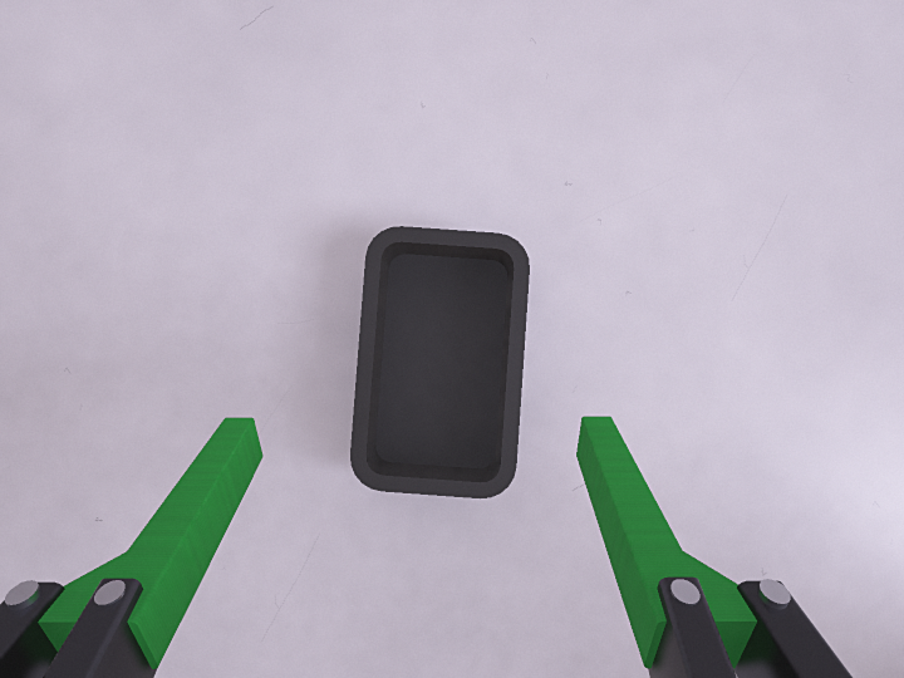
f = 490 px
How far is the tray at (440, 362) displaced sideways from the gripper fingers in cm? 0.4 to the right
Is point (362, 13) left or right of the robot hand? left
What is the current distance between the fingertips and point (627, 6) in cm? 21.8
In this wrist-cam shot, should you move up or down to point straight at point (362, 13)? up
